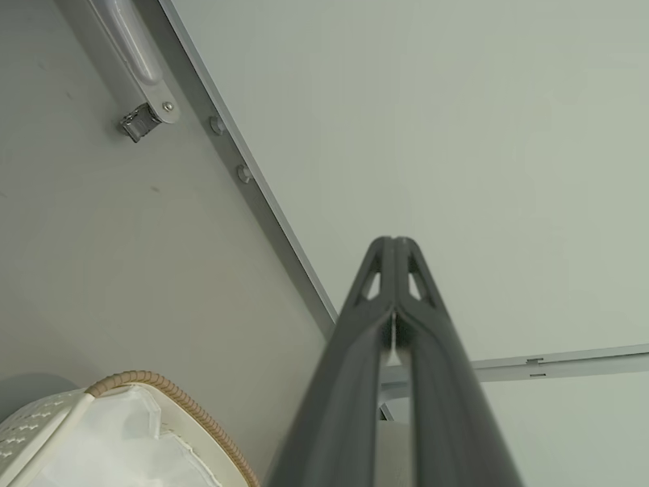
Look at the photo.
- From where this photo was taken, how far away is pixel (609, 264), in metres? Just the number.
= 0.601
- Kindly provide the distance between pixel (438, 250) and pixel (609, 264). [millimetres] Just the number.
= 286
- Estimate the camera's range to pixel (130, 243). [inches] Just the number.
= 21.3
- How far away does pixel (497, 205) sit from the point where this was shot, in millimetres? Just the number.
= 599
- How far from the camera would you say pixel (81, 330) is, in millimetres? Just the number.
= 471
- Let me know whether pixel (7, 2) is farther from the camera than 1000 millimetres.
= no
